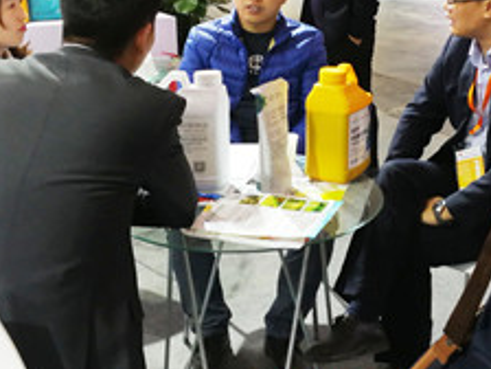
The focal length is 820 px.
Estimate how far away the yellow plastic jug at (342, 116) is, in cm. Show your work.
Endpoints: (340, 64), (340, 184)
True size ≈ 35.6 cm
Size in pixels = 184 - 64 = 120 px
Depth = focal length * true size / size in pixels = 820 * 35.6 / 120 = 243.3 cm
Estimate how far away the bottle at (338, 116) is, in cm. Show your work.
Endpoints: (338, 65), (338, 184)
True size ≈ 32.7 cm
Size in pixels = 184 - 65 = 119 px
Depth = focal length * true size / size in pixels = 820 * 32.7 / 119 = 225.3 cm
